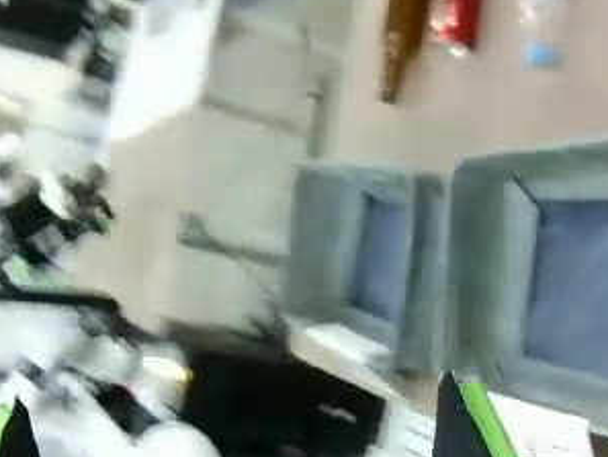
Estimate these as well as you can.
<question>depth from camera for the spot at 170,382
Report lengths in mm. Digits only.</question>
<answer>1920</answer>
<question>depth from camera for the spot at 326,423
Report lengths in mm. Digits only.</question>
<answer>2125</answer>
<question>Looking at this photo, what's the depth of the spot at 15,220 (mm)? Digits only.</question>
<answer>781</answer>
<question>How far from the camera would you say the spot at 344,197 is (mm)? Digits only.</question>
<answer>1048</answer>
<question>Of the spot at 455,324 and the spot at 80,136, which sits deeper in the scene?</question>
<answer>spot at 80,136</answer>
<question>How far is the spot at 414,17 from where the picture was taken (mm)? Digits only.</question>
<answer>995</answer>
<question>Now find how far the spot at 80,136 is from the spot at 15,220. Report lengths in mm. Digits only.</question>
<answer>4654</answer>
